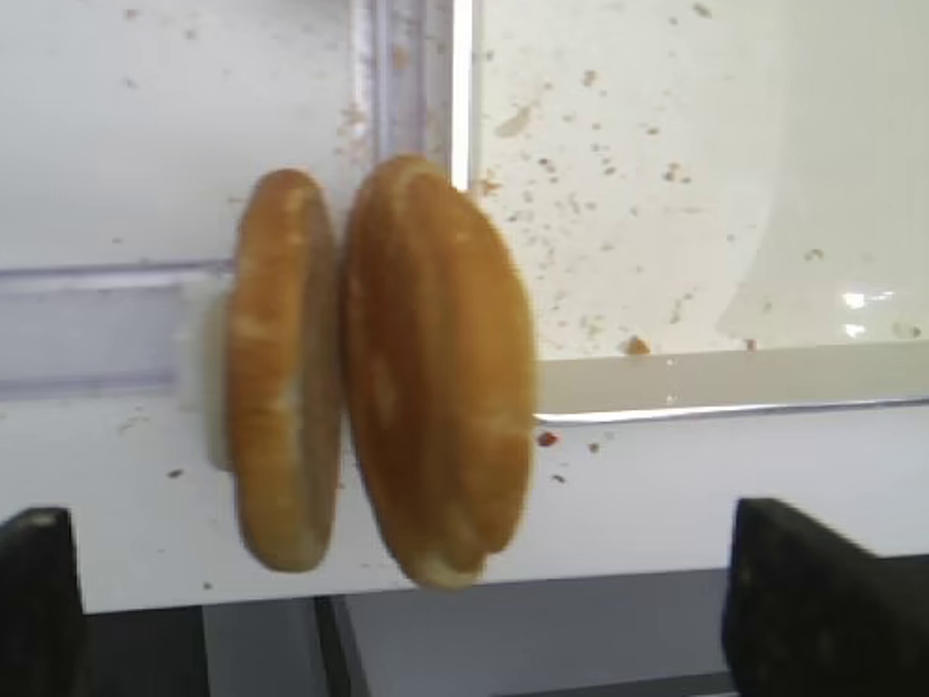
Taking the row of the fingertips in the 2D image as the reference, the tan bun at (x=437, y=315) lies above it.
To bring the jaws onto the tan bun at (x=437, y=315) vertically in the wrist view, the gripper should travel 1.7 cm up.
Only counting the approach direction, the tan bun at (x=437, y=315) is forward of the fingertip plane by 5.4 cm.
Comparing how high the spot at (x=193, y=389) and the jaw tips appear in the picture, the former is higher.
